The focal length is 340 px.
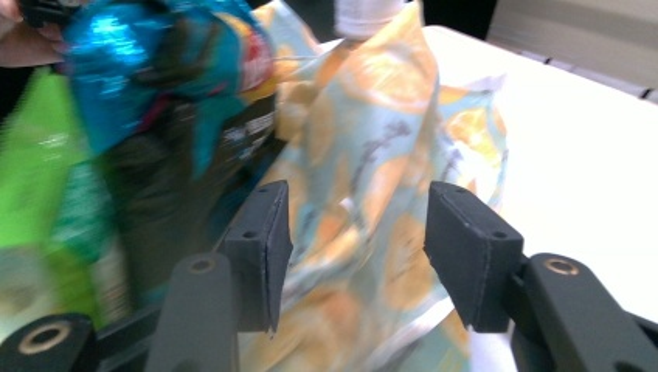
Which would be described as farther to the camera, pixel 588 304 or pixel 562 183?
pixel 562 183

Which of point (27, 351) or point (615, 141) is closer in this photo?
point (27, 351)

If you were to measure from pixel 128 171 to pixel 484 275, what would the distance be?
105 mm

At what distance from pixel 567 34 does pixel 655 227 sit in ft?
4.844

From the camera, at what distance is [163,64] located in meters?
0.092

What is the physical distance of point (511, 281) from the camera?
6.8 cm

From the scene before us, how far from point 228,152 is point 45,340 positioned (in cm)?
9.0

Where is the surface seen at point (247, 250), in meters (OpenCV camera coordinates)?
(-0.016, 0.013, 0.066)

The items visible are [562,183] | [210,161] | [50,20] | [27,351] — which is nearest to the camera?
[27,351]

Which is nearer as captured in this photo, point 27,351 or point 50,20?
point 27,351

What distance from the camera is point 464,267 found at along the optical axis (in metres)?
0.076

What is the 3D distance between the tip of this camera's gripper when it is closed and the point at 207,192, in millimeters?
59

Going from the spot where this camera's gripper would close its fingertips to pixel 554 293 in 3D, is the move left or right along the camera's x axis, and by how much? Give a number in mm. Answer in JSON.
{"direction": "right", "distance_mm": 29}

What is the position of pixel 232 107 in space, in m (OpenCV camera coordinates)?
(-0.036, -0.029, 0.125)

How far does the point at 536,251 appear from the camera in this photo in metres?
0.230

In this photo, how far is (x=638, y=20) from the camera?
3.794 feet

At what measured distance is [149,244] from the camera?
0.122m

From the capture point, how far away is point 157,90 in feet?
0.318

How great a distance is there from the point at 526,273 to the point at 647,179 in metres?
0.300

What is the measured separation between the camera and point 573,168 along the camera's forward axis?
28.5cm

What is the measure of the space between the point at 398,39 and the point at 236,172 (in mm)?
84

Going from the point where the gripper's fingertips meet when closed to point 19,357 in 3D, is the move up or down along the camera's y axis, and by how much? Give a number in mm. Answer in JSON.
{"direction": "down", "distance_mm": 18}

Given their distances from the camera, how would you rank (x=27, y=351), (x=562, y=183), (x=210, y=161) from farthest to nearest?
1. (x=562, y=183)
2. (x=210, y=161)
3. (x=27, y=351)

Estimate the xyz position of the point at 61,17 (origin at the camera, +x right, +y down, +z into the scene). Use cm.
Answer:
(-16.3, -10.2, 20.4)

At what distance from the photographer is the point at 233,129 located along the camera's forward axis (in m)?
0.130

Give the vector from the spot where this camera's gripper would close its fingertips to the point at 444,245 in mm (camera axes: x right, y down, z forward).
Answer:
(21, 9, -26)

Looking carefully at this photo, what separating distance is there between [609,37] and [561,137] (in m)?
1.334
